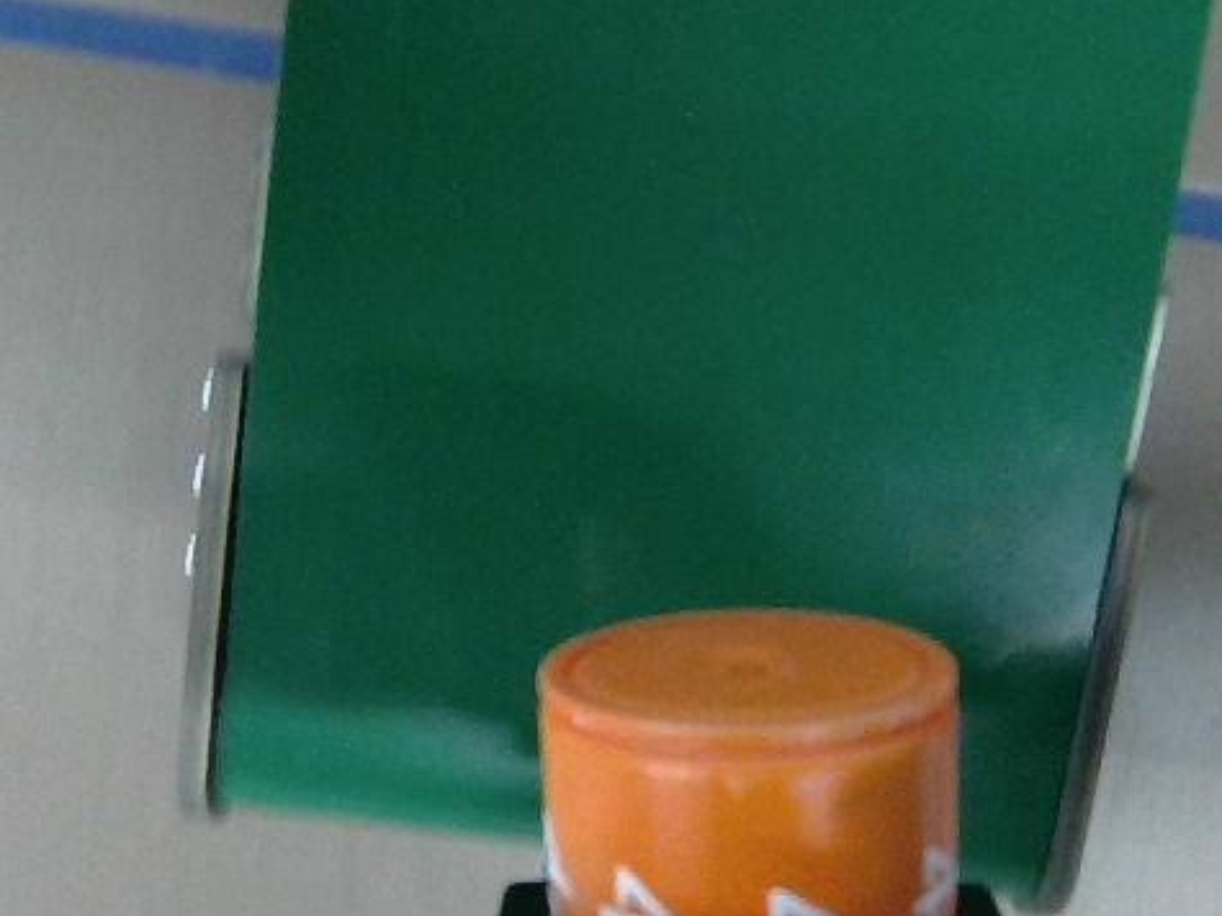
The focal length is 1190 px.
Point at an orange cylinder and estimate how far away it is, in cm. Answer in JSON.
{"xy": [752, 762], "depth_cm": 11.2}
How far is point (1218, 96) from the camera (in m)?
0.266
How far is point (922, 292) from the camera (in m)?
0.198
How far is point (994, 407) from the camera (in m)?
0.201
